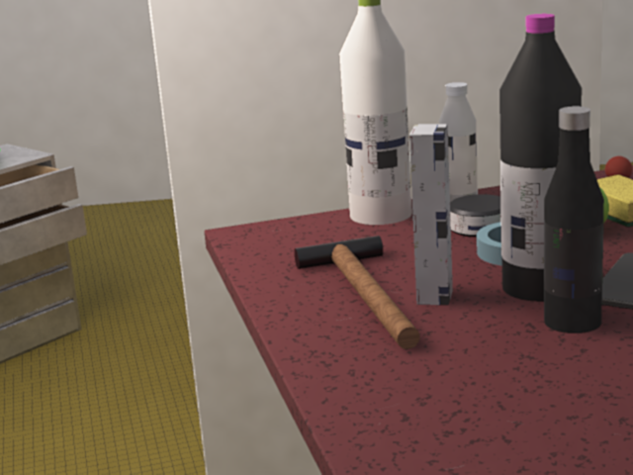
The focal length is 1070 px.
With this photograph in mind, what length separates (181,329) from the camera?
9.126 feet

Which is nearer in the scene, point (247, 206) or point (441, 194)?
point (441, 194)

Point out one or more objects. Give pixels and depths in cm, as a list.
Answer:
- bottle (531,151): 114.2 cm

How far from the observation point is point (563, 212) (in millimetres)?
1074

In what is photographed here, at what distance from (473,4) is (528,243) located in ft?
2.435

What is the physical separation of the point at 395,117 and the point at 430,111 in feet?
1.362

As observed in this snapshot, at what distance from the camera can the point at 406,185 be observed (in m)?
1.485

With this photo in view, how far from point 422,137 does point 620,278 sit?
0.956ft

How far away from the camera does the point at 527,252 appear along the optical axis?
1.183 metres

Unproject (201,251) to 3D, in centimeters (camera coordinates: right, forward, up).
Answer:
(-19.5, 181.4, -2.4)

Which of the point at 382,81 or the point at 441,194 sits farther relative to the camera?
the point at 382,81

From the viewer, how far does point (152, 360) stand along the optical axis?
102.94 inches

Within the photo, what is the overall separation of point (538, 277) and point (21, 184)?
161.2 cm

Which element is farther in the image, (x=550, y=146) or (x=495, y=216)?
(x=495, y=216)

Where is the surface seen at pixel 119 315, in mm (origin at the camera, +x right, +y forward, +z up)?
(-533, 2898, -210)

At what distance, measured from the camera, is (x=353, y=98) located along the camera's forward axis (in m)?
1.438

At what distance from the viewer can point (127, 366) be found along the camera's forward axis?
2.594m

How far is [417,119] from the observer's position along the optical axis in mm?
1841
